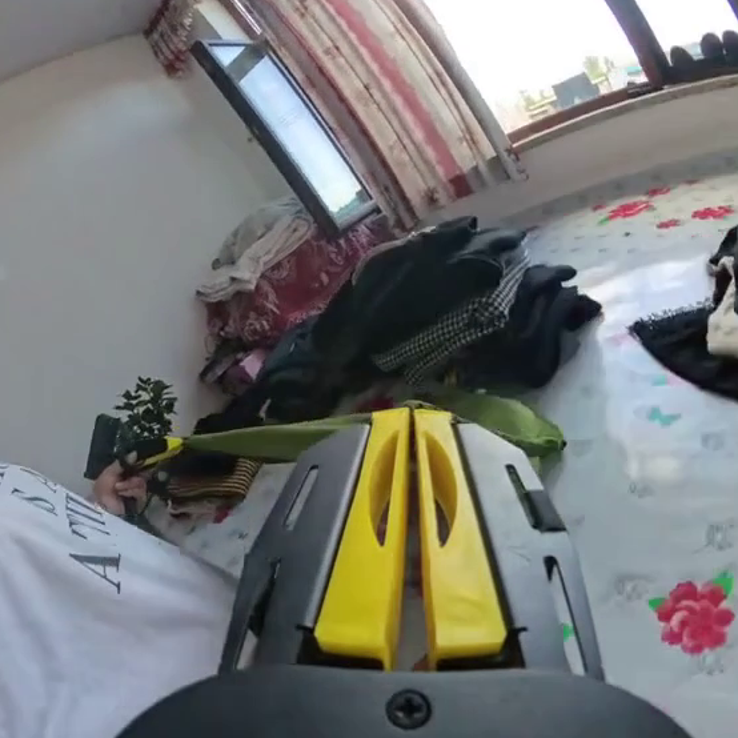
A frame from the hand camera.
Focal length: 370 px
Q1. Let me check the distance from the surface at [513, 140] to the surface at [382, 91]. Use millimetres. A rough figure will do.
A1. 868 millimetres

Q2. How far does the camera sit from the surface at [552, 292]? Use millimetres. A rough figure will do.
A2. 915 millimetres

Q3. How far is the surface at [552, 292] away from the surface at [562, 468]? Use millimetres. A rough figure will do.
A3. 497 millimetres

Q4. Compute the depth of the surface at [673, 244] in camera coordinates. Use millimetres. A rough figure will do.
A4. 1046 millimetres

Q5. Relative to the camera, is the surface at [569, 153] farther off than the surface at [562, 468]?
A5. Yes

Q6. Find the real distance, not the image one, between the surface at [673, 244] and the surface at [569, 153]. Use millimetres. A rough figure will do.
A6. 1084 millimetres

Q7. What's the camera's distance to the surface at [513, 140]? Use millimetres. A rough figure will do.
A7. 2061 millimetres

Q8. What's the depth to the surface at [664, 674]? Use millimetres. A rough figure will do.
A8. 262 millimetres

